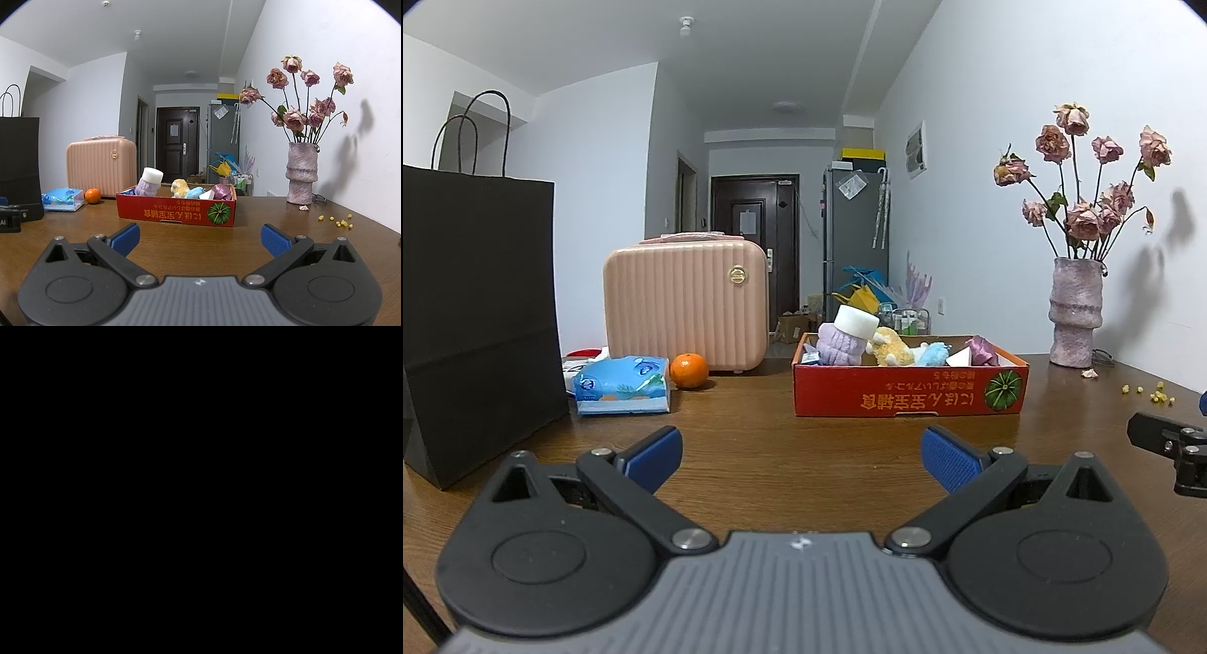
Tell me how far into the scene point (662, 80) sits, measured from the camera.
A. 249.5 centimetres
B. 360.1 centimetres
A
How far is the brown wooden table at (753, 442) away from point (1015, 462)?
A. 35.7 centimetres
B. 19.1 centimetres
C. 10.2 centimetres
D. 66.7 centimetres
A
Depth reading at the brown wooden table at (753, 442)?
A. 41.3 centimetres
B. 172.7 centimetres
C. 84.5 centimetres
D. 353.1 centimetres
A
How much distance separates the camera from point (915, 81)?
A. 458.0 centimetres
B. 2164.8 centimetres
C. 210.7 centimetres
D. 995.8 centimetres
C
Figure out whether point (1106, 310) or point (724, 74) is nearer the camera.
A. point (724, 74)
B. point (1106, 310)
B
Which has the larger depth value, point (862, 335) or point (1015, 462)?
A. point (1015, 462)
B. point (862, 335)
B
